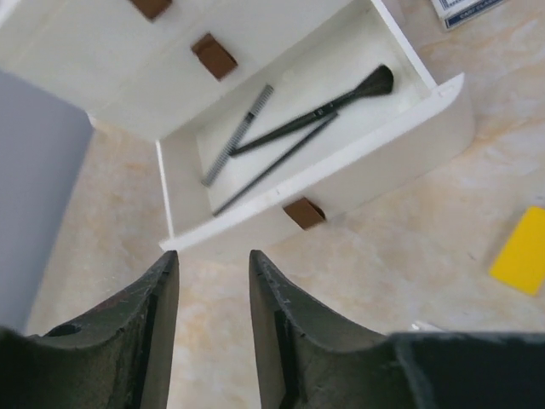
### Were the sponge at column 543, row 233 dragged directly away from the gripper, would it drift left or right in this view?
right

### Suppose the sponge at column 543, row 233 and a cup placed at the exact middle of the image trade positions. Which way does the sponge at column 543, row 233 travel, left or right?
left

